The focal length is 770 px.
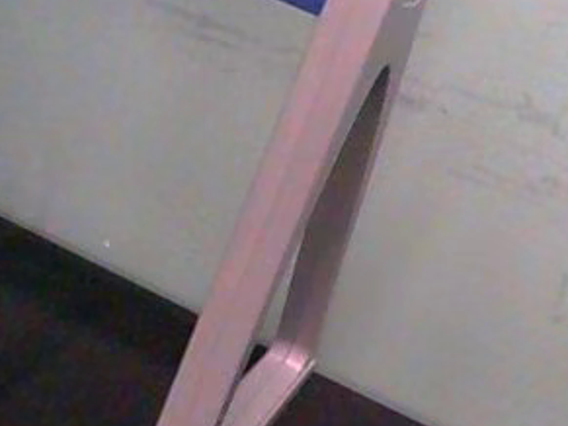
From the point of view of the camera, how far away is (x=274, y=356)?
410 mm

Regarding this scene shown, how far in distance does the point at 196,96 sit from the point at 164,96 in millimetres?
19

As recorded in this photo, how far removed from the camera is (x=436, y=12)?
377mm

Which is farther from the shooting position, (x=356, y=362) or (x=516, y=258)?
(x=356, y=362)

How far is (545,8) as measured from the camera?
35.9cm

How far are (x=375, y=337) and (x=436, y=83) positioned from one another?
14.2 centimetres

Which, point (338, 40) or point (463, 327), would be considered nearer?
point (338, 40)

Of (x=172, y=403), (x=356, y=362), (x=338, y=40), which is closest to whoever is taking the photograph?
(x=338, y=40)

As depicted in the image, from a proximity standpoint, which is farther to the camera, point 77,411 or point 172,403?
point 77,411

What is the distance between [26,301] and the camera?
1.381 ft

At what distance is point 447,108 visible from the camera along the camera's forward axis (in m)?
0.39

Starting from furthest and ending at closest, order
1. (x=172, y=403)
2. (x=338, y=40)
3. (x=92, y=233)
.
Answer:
(x=92, y=233), (x=172, y=403), (x=338, y=40)

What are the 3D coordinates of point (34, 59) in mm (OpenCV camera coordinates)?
(-143, -87, 468)

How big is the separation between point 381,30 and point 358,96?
23 millimetres

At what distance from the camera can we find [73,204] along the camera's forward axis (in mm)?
484

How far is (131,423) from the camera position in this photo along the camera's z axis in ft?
1.17

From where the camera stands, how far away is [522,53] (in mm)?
367

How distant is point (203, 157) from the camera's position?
17.52 inches

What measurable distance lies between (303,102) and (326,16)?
29mm

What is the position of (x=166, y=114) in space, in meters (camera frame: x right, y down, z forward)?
(-0.064, -0.054, 0.446)

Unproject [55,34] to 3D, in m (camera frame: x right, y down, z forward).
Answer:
(-0.128, -0.100, 0.459)

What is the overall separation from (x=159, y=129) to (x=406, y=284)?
165 mm

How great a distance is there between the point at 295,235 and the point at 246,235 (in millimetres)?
17
